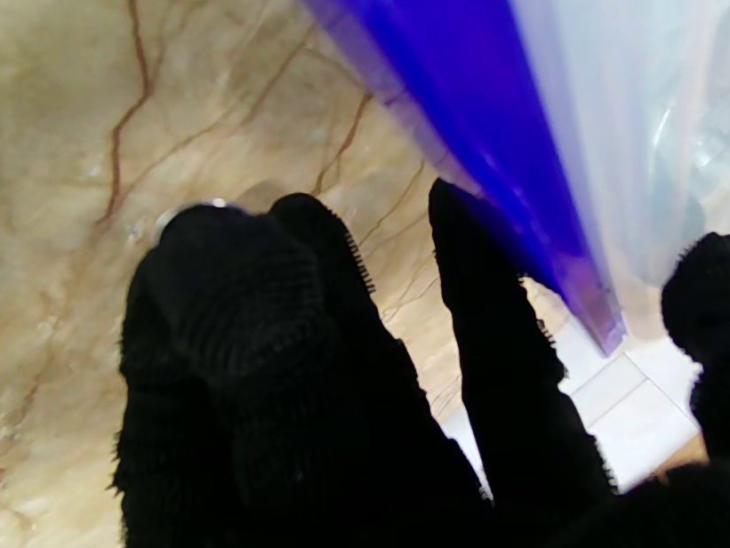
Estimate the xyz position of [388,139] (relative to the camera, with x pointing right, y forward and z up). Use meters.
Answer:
(0.007, 0.137, 0.038)

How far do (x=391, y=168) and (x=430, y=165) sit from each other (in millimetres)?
15

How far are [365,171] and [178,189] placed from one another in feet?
0.167

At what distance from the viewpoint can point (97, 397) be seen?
0.525 ft

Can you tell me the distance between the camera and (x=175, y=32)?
0.304 feet

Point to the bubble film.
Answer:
[711,114]

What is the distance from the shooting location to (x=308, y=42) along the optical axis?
0.345ft

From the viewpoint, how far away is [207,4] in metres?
0.092

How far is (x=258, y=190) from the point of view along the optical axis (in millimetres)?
129

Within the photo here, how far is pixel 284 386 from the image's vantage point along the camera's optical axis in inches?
2.60

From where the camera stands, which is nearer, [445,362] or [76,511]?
[76,511]

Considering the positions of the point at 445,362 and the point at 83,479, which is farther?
the point at 445,362

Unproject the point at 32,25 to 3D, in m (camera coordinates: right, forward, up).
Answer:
(-0.053, 0.083, 0.040)

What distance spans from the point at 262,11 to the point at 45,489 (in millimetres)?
176

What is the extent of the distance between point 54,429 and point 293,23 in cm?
14.0

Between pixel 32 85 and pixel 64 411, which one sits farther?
pixel 64 411

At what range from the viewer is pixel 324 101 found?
11.8 cm

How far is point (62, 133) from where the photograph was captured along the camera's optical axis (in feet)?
0.320
